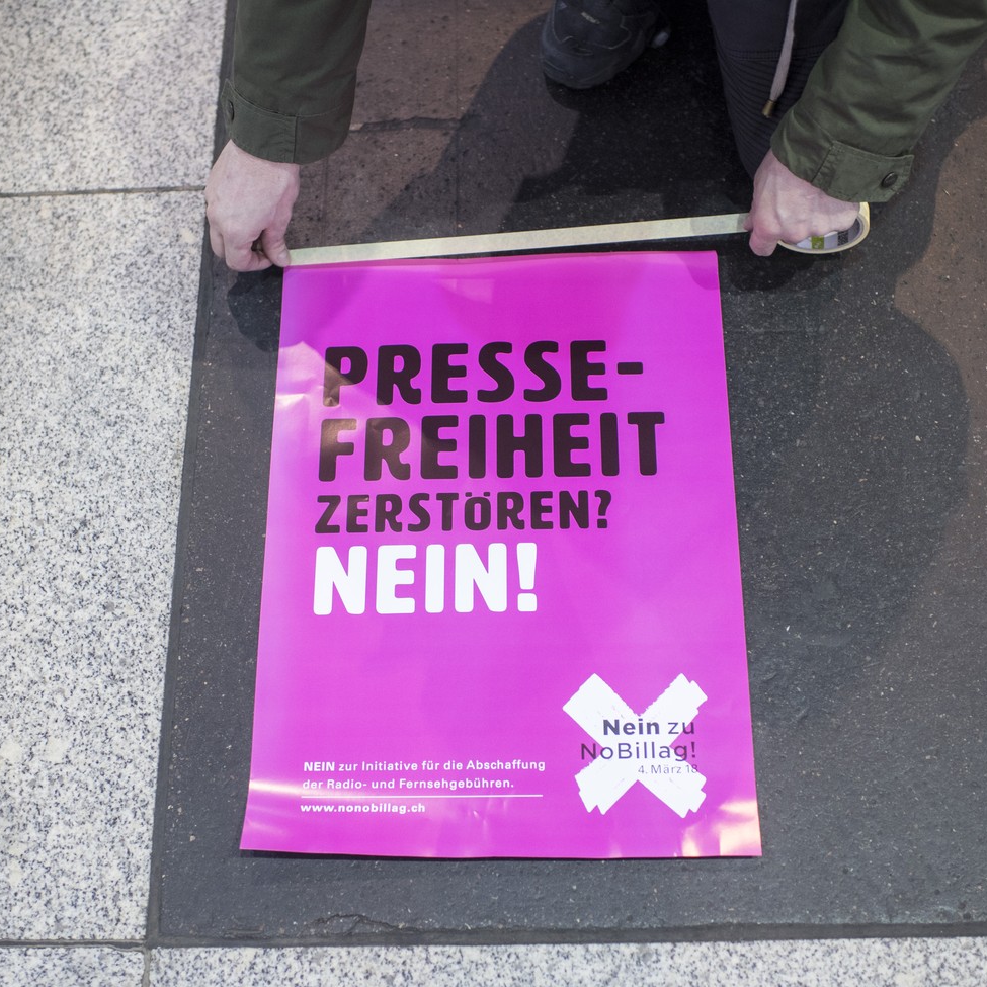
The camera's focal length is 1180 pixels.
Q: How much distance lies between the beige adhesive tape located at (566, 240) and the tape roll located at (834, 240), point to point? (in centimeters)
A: roughly 25.2 cm
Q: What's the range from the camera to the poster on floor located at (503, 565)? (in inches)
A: roughly 41.0 in
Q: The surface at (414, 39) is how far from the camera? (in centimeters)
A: roughly 120.0 cm
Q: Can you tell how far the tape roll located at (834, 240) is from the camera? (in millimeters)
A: roughly 1116 mm
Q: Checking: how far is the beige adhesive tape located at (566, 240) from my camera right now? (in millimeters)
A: roughly 1130 mm
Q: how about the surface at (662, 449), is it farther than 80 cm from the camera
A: yes
